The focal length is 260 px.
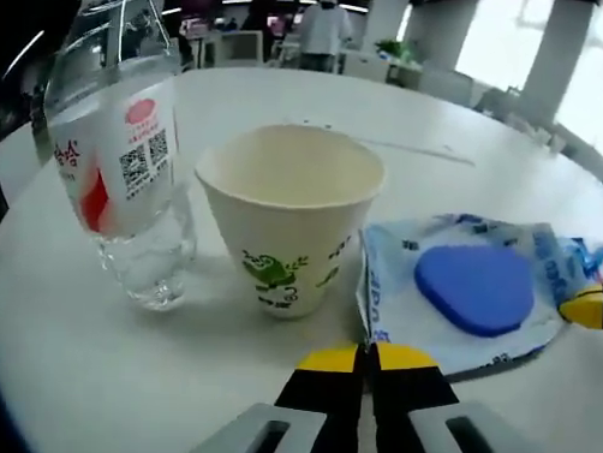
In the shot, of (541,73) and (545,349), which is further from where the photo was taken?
(541,73)

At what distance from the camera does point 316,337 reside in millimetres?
126

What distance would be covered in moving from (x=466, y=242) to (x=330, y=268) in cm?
13.5

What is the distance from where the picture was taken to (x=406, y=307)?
0.135 metres

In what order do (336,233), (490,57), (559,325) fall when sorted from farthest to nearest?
(490,57) > (559,325) > (336,233)

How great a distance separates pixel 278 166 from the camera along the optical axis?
0.399ft

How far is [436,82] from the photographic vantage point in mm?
1480

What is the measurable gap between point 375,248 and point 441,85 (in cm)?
196.2

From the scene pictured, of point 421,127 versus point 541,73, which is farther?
point 541,73

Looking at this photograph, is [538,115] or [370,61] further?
[370,61]

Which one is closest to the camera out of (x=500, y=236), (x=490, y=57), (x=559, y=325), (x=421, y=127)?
(x=559, y=325)

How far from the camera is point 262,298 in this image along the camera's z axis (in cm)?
12.0

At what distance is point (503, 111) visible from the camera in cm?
151.8

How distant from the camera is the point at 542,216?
0.241 m

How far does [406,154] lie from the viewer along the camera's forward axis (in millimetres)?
306

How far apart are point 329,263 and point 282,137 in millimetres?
64

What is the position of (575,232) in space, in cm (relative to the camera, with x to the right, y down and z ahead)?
(43.0, 0.5, 22.6)

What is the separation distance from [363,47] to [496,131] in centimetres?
516.1

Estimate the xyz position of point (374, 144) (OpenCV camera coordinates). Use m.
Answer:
(0.093, -0.109, 0.315)

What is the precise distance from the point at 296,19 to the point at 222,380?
12.648ft

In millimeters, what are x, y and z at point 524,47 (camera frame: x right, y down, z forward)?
(2526, -2323, 1607)

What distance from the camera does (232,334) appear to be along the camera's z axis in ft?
0.406

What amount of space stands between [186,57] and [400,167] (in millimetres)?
2845
